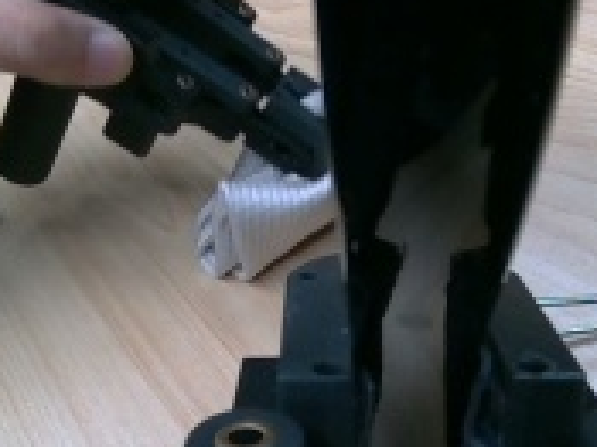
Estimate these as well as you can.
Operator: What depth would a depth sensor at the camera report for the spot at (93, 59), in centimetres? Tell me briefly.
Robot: Around 22.3 centimetres.
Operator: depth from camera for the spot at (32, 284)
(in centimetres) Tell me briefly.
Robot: Depth: 30.0 centimetres.
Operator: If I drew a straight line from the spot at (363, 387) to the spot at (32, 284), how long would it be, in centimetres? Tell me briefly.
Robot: About 25.0 centimetres.
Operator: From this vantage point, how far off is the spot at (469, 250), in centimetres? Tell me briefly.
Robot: Maybe 6.4 centimetres.
